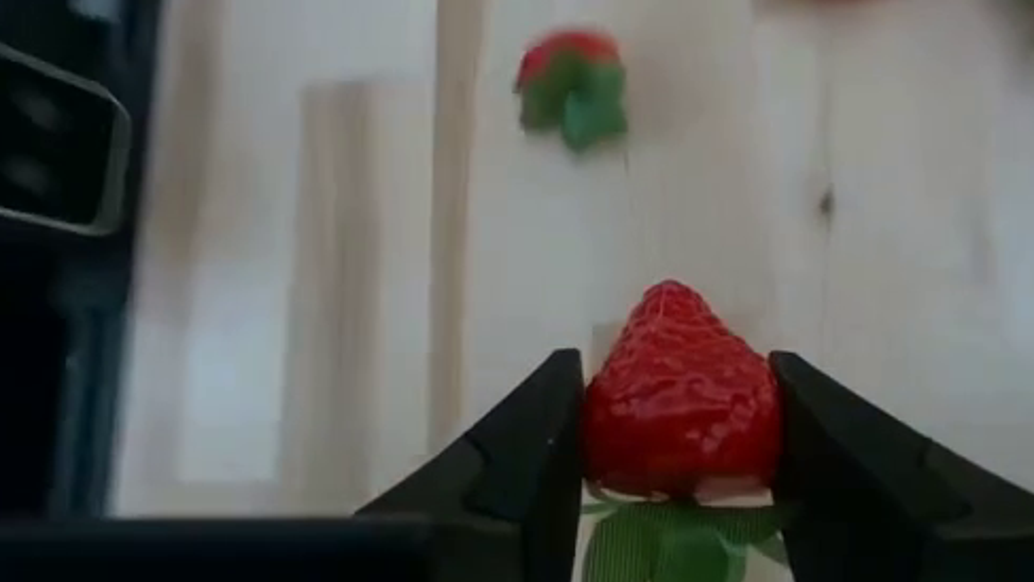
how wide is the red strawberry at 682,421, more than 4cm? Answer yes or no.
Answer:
no
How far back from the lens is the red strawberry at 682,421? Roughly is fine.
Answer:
Roughly 9cm.
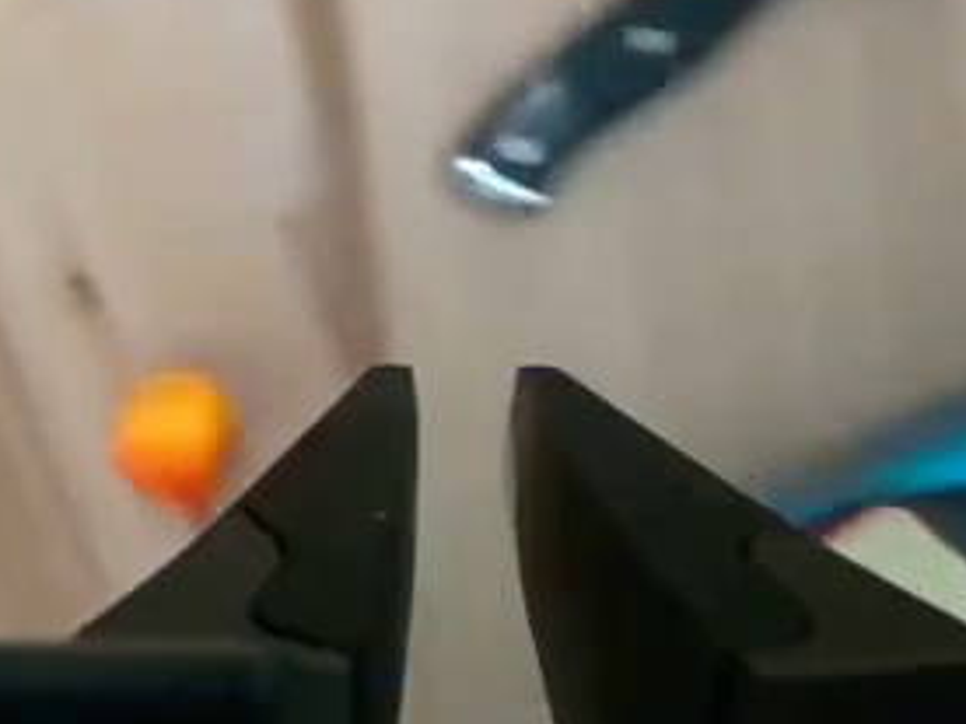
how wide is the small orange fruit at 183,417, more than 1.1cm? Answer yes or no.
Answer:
yes
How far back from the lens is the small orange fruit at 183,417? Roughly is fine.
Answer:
Roughly 27cm.
